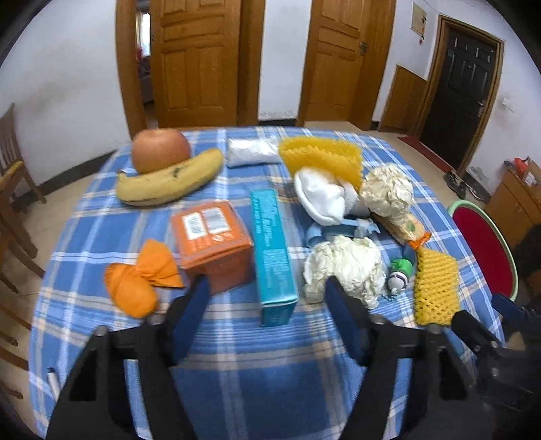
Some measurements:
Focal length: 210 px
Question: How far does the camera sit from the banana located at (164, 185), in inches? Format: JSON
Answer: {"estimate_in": 7.3}

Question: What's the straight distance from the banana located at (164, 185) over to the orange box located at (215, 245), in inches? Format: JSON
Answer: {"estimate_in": 4.5}

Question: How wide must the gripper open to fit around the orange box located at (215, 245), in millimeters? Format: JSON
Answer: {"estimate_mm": 44}

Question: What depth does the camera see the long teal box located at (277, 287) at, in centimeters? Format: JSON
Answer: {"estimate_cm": 10.3}

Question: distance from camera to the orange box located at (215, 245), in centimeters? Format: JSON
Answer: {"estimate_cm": 11.6}

